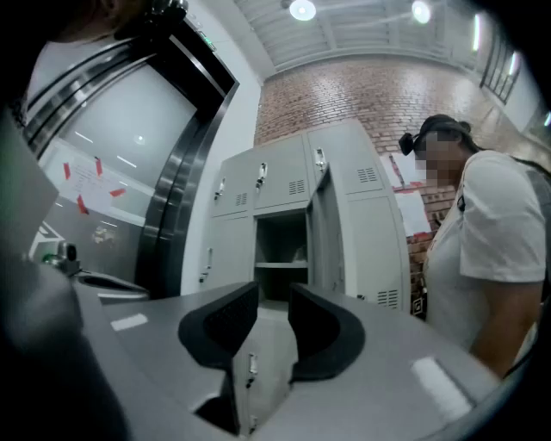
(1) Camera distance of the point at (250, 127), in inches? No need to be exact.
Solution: 56 in
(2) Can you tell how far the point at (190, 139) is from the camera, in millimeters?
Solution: 836 mm
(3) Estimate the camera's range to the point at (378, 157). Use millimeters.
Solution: 434 mm
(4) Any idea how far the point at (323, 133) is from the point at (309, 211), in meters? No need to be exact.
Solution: 0.45 m
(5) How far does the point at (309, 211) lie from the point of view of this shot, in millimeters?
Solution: 481 mm
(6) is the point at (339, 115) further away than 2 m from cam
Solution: no
